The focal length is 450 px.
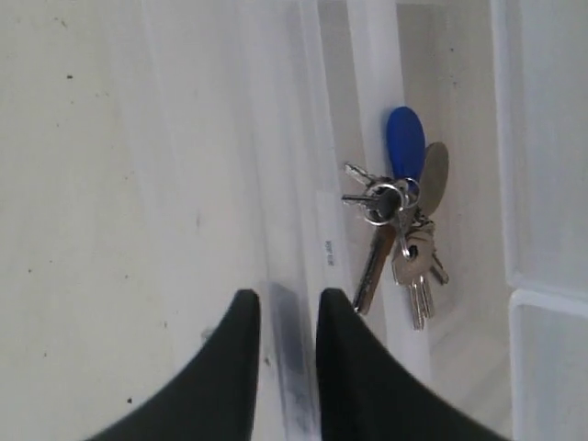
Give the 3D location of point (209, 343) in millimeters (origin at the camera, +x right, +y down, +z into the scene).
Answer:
(-16, 27, 87)

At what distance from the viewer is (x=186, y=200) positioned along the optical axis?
9.23 inches

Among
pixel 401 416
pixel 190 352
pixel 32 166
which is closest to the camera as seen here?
pixel 401 416

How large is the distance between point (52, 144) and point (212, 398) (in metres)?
0.160

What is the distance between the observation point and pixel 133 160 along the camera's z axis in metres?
0.216

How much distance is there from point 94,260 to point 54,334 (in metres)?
0.034

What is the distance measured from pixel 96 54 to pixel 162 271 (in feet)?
0.348

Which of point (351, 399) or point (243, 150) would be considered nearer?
point (351, 399)

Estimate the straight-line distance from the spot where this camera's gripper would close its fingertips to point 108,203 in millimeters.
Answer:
126

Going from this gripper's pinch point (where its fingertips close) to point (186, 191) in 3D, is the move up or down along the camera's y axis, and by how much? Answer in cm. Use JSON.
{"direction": "up", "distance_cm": 3.6}

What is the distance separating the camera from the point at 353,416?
0.067 m

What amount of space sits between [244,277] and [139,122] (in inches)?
4.02

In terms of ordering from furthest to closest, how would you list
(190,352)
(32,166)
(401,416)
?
1. (190,352)
2. (32,166)
3. (401,416)

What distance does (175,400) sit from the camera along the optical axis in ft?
0.226

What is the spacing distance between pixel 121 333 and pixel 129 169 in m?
0.078

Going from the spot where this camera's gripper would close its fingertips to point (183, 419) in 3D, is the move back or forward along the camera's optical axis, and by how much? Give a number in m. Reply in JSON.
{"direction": "back", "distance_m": 0.057}

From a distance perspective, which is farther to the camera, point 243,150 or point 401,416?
point 243,150

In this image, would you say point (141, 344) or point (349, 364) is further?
point (141, 344)

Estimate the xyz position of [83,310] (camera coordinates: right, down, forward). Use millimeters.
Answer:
(-93, 49, 204)

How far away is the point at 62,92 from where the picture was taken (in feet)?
0.636

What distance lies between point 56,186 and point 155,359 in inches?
3.86

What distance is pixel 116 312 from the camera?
0.214m

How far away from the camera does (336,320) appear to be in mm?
98

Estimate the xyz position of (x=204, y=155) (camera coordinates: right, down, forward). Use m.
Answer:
(-0.047, -0.023, 0.239)

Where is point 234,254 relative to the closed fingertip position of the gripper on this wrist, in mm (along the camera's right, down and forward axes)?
(-32, -2, 134)

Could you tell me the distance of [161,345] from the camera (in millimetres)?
230

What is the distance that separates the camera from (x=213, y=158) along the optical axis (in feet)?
0.796
